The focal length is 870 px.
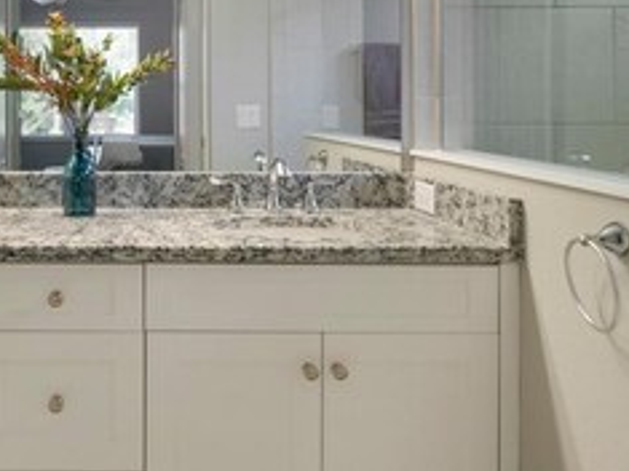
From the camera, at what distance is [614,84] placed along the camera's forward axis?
1904mm

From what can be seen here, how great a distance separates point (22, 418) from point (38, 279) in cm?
28

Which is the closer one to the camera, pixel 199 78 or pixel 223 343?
pixel 223 343

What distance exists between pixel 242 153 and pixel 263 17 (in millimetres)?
370

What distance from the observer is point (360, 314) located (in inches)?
72.8

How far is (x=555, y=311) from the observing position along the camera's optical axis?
5.97 ft

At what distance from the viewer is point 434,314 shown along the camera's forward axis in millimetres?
1895

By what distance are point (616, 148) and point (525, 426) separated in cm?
58

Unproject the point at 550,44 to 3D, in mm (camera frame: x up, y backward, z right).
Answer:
(434, -2075, 506)

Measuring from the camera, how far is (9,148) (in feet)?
7.14

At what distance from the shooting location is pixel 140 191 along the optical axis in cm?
224

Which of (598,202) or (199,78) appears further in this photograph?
(199,78)

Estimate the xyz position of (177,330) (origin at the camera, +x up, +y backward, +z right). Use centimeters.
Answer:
(-19, -177, -28)

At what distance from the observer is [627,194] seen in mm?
1577

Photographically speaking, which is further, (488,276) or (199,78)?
(199,78)

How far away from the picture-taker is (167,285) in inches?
69.0

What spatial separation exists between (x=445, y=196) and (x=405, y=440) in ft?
1.94

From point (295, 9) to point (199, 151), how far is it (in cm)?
46

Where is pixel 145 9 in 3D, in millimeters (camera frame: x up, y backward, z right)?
(585, -2186, -431)

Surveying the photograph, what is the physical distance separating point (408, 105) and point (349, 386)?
33.3 inches

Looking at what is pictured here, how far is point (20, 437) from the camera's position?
1.72 m
